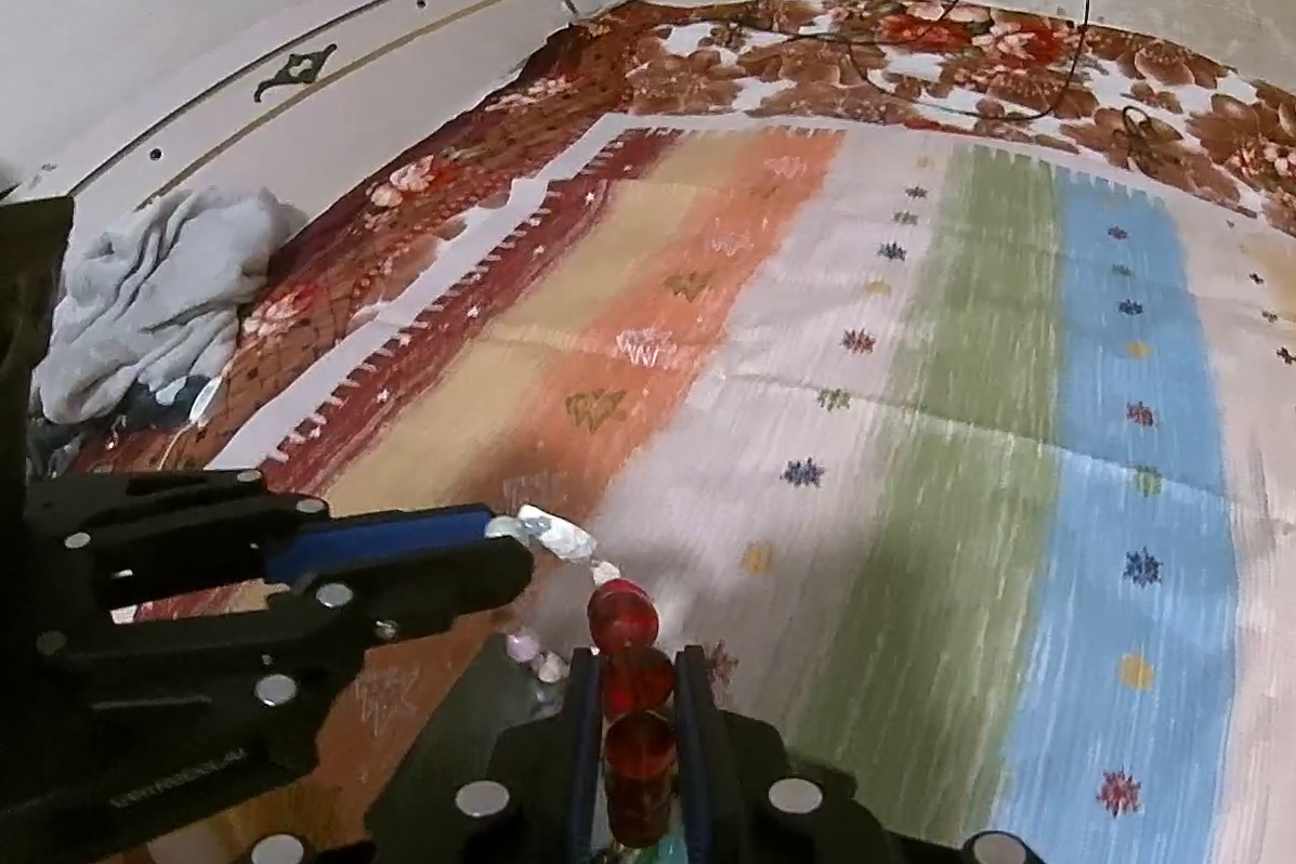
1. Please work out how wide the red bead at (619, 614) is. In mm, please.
Close to 13 mm.
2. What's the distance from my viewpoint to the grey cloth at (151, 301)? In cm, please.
48.9 cm from the camera.
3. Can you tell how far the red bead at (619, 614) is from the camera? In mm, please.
Estimated at 127 mm.
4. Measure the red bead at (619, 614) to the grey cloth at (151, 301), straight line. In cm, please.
Best guess: 63.2 cm.
